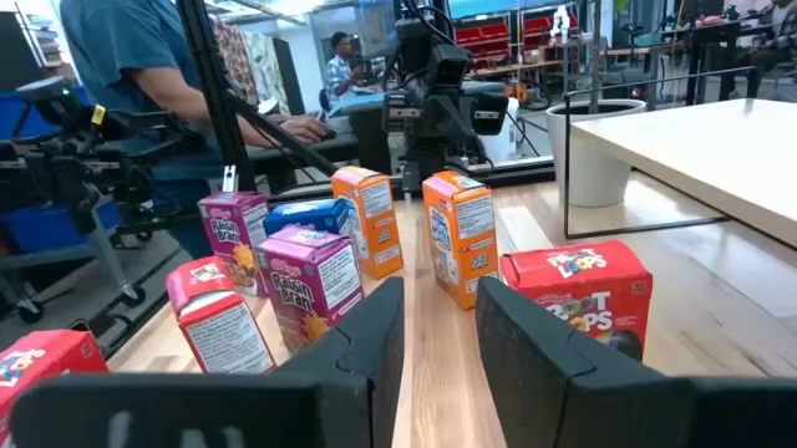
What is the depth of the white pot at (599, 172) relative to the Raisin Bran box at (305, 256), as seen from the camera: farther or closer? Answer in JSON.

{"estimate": "farther"}

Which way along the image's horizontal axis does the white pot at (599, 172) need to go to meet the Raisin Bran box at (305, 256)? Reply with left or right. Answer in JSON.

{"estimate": "left"}

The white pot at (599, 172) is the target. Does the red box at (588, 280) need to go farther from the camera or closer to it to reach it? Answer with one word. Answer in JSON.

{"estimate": "farther"}

